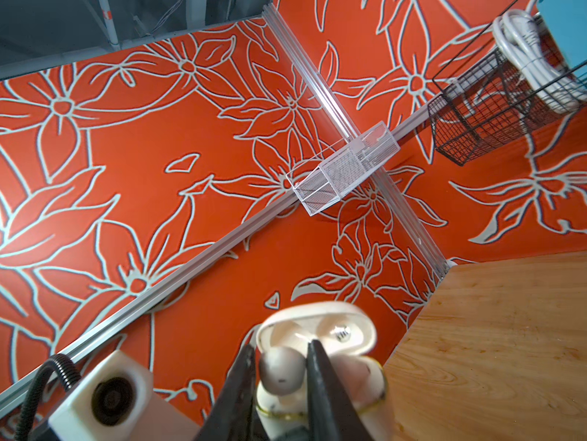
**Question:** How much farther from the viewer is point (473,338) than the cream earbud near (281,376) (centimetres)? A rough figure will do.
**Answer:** 41 cm

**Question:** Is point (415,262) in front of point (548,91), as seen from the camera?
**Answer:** no

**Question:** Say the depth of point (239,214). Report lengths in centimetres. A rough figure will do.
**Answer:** 60 cm

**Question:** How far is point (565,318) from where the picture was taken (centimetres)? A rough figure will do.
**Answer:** 42 cm

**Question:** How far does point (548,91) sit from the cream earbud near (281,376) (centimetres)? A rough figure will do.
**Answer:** 48 cm

